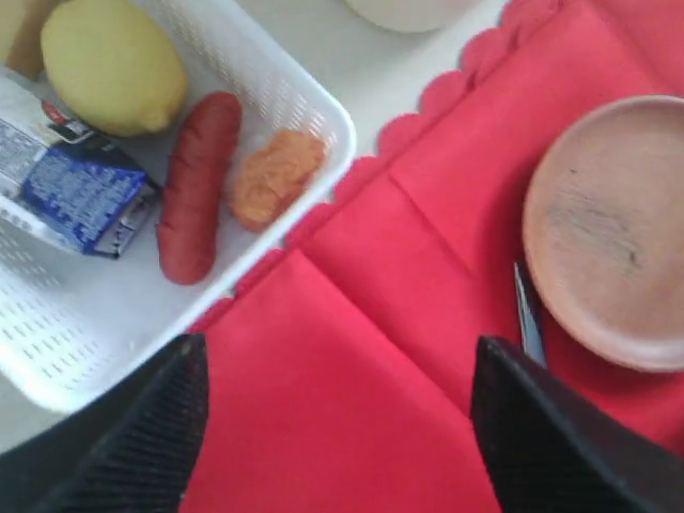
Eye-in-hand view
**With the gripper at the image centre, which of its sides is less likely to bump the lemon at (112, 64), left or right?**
right

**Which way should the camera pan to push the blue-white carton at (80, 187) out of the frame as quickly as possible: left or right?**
right

